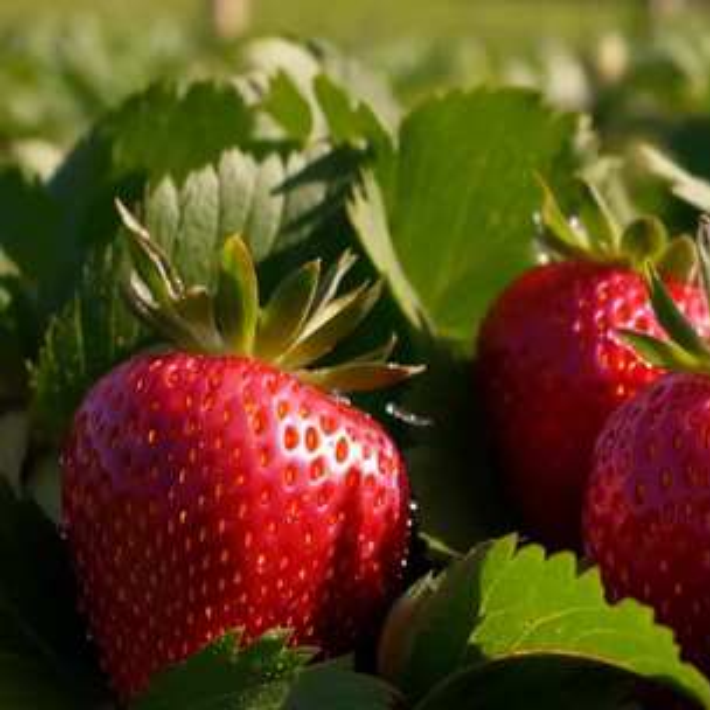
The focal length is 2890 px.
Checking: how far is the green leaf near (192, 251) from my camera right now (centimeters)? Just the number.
33.2
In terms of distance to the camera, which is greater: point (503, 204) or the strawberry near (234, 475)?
point (503, 204)
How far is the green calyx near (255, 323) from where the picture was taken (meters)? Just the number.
0.310
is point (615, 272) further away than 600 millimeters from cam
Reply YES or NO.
NO
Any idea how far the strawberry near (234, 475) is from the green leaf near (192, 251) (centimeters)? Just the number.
4.3
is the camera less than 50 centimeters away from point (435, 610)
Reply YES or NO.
YES
